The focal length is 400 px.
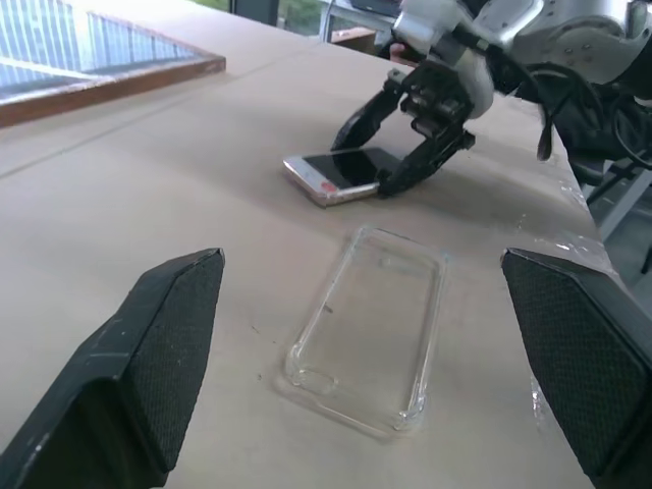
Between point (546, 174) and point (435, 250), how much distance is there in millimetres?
207

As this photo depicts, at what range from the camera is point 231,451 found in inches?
4.85

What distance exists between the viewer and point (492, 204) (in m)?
0.301

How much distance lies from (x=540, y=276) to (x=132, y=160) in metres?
0.237

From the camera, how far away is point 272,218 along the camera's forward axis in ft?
0.755

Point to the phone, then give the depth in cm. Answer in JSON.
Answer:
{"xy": [340, 170], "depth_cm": 28.1}

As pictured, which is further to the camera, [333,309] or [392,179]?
[392,179]

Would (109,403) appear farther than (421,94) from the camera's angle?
No

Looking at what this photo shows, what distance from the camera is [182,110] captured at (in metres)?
0.311

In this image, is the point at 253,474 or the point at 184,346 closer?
the point at 184,346

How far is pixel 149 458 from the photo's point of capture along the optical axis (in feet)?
0.210

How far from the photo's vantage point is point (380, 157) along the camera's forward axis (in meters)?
0.313

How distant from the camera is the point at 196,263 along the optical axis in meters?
0.084

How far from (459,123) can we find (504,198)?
0.260 feet

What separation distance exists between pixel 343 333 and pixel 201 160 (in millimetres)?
155

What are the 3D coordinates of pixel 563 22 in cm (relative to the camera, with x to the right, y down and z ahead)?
(15.2, -14.3, 25.3)

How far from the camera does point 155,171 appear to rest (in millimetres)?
241

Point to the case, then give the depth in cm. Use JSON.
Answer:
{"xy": [367, 331], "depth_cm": 18.0}

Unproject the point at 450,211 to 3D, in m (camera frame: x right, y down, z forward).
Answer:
(0.087, -0.024, 0.281)
